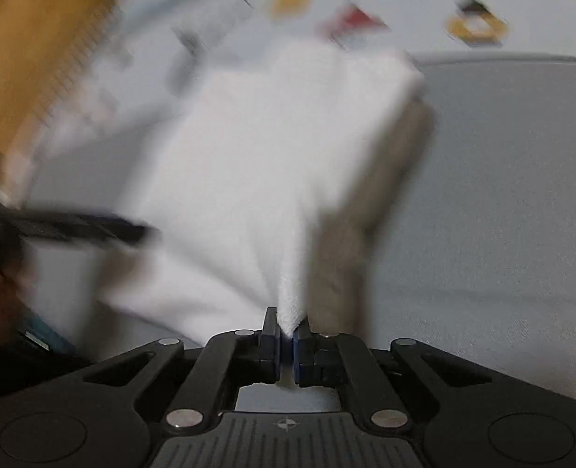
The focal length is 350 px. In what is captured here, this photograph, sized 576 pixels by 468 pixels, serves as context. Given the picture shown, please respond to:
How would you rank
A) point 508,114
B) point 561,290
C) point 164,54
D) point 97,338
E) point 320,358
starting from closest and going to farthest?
point 320,358, point 561,290, point 508,114, point 97,338, point 164,54

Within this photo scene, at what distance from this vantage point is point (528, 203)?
19.9 centimetres

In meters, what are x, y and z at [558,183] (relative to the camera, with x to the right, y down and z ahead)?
(0.192, -0.036, 0.191)

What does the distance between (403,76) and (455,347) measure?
0.177m

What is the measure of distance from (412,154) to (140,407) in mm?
251

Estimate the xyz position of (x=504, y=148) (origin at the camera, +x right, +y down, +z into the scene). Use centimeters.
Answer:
(16.2, -6.4, 21.9)

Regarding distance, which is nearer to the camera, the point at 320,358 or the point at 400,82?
the point at 320,358

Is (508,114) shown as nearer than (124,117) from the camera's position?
Yes

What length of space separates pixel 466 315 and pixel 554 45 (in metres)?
0.264

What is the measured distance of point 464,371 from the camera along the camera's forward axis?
0.073 m

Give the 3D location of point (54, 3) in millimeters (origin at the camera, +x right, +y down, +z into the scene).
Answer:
(-772, -765, 760)

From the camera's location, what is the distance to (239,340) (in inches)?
3.85

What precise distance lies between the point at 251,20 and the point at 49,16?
88.3 centimetres

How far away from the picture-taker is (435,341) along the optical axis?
0.203 m

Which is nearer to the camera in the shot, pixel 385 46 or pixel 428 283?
pixel 428 283

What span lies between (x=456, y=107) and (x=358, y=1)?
8.60 inches

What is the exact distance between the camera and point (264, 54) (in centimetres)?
39.6

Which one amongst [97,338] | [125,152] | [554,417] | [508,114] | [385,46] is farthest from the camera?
[125,152]

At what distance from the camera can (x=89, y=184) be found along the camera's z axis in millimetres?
514

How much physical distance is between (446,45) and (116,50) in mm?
800

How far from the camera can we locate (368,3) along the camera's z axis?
345 mm

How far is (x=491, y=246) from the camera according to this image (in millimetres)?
205

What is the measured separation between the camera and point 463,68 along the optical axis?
0.257 meters
